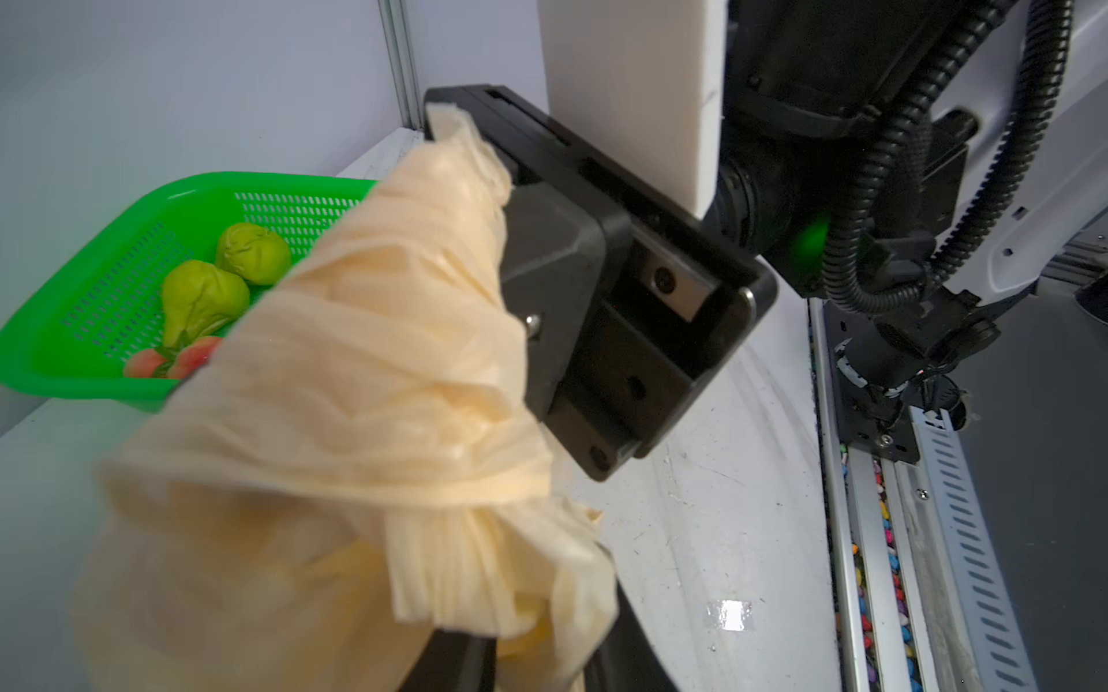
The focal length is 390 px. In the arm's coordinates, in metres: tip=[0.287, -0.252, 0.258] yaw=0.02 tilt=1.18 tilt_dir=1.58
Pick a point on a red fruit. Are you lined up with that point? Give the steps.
Red fruit: at (148, 358)
Where the gripper would land if it went straight down: (528, 656)
Gap right in the image: about -0.341 m
Gap up in the image: about 0.194 m
Image right, in the arm's axes = (cos(yaw), sin(yaw)) = (cos(0.02), sin(0.02)) = (1.000, 0.020)
Image up, in the arm's axes = (-sin(yaw), cos(yaw)) = (-0.020, 1.000)
Move = gap right * image right + gap up * image up = -0.341 * (1.000, 0.020) + 0.194 * (-0.020, 1.000) = (-0.345, 0.187) m
Target = tip + move = (0.287, -0.252) + (-0.345, 0.187) = (-0.058, -0.065) m
Distance to move = sqrt((-0.345)^2 + 0.187^2) = 0.392 m
Lined up (within 0.02 m)? 0.392 >= 0.02, so no
